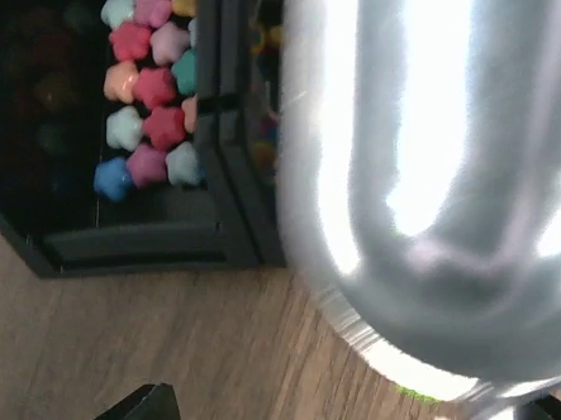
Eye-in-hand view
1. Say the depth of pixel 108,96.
Around 29.3 cm.
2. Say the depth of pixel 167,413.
Around 9.5 cm.
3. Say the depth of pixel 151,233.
Around 22.8 cm.
